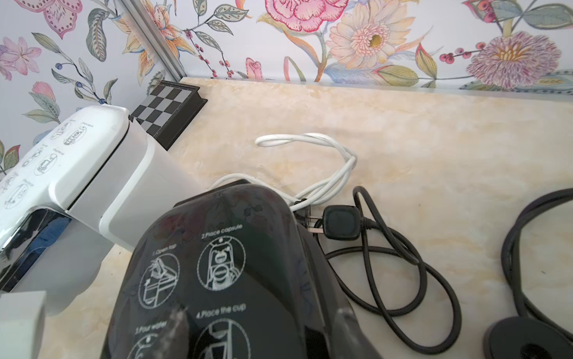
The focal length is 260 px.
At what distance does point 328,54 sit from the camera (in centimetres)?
49.7

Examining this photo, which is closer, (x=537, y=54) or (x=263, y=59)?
(x=537, y=54)

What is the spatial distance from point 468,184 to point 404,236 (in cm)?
10.5

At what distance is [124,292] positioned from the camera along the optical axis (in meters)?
0.11

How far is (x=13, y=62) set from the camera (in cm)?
45.2

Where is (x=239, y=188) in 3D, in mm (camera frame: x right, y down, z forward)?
(-24, 4, 130)

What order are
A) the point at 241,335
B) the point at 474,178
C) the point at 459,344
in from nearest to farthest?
1. the point at 241,335
2. the point at 459,344
3. the point at 474,178

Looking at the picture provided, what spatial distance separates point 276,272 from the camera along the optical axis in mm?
97

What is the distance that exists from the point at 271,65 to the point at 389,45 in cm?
24.3

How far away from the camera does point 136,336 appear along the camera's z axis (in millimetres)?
95

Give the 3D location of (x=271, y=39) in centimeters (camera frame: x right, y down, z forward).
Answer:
(-3.3, -25.9, 52.3)

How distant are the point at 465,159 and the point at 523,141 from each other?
2.56 inches

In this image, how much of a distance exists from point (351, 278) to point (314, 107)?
0.29 metres

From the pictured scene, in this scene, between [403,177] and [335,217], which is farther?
[403,177]

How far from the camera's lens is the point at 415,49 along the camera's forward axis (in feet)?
1.40

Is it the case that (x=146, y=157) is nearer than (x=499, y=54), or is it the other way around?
(x=146, y=157)

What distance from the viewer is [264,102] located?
54.5 centimetres

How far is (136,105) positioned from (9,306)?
668 millimetres

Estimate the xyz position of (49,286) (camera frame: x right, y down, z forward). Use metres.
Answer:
(-0.202, 0.085, 0.201)

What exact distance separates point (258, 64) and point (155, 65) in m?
0.33

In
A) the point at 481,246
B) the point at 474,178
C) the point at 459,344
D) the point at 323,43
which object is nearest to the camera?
the point at 459,344

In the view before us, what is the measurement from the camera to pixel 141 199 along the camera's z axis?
23.8 cm

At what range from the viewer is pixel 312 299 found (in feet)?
0.31
